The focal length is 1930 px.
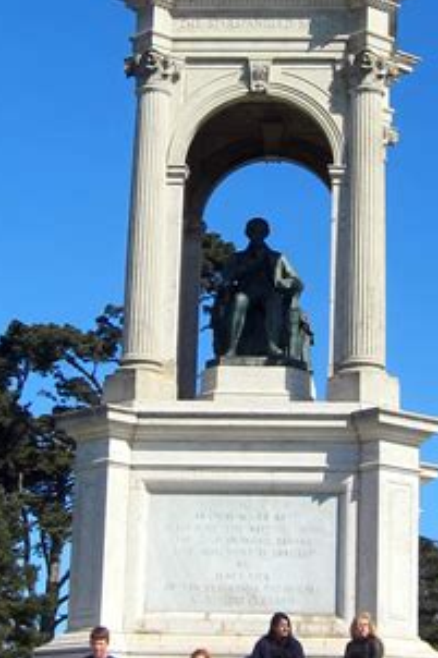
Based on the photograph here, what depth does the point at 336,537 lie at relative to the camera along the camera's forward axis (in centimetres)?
1980

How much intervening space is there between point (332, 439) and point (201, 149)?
5.52 metres

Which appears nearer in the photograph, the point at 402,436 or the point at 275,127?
the point at 402,436

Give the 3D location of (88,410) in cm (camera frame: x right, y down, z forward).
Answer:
(-136, 85, 2024)

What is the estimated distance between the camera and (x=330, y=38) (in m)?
22.1

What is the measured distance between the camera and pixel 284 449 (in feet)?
65.8

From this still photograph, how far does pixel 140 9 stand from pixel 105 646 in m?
8.37

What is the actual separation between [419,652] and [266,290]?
16.0 feet

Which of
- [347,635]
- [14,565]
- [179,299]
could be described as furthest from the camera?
[14,565]

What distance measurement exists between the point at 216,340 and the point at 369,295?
2.09 metres

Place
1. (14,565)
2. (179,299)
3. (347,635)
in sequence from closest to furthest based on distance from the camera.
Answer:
(347,635) < (179,299) < (14,565)

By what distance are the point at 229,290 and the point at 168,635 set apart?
14.9ft

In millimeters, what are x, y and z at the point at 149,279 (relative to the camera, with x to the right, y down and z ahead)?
(-772, -545, 21384)

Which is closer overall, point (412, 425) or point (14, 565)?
point (412, 425)

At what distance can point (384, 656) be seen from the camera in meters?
18.9

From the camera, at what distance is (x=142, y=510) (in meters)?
20.1

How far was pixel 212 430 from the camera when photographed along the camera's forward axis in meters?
20.2

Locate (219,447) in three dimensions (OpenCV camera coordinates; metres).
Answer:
(0.00, 1.23, 20.18)

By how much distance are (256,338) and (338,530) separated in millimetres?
3216

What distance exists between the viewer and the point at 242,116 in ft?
78.5

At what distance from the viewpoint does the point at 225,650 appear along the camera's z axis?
1903 cm

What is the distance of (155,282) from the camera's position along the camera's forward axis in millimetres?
21415
